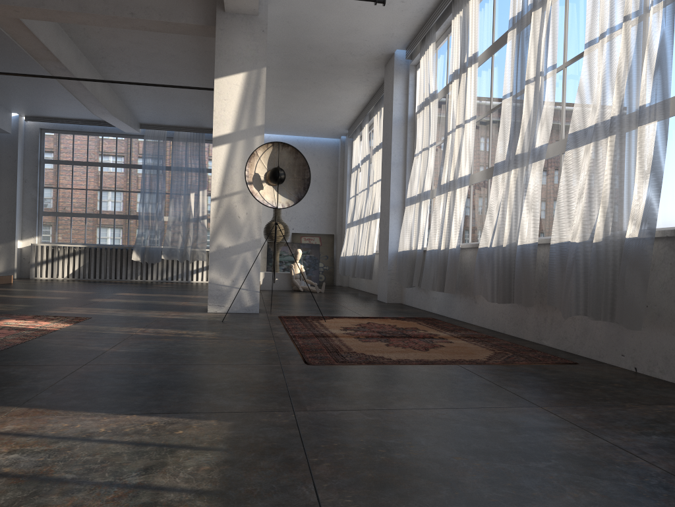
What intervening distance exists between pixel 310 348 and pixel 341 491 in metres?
2.57

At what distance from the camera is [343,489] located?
160 cm

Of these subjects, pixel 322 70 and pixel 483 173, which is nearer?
pixel 483 173

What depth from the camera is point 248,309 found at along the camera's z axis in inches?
269

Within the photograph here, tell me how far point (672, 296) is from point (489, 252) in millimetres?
2111

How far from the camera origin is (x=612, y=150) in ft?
12.0

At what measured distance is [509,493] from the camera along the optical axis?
161 cm

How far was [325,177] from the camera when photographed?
627 inches

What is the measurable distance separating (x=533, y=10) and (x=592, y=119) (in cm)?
158

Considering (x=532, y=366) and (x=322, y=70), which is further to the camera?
(x=322, y=70)

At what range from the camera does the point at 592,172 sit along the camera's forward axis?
3.90 metres

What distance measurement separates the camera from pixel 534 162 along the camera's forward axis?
4.78m

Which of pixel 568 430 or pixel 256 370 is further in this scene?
pixel 256 370

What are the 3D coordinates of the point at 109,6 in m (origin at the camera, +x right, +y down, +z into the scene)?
(-2.89, -2.96, 6.66)

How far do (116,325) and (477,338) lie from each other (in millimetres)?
3209

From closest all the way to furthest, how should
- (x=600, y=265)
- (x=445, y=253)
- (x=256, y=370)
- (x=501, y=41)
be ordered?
(x=256, y=370) < (x=600, y=265) < (x=501, y=41) < (x=445, y=253)

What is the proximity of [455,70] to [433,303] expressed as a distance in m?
2.91

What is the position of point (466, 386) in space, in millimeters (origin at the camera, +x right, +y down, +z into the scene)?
(539, 622, 3023)

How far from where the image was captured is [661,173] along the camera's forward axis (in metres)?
3.30

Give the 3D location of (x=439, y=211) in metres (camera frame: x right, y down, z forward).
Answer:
(0.94, -0.67, 7.15)

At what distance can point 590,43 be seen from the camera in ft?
13.7

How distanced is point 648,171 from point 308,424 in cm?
248

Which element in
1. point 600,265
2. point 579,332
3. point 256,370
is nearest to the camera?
point 256,370
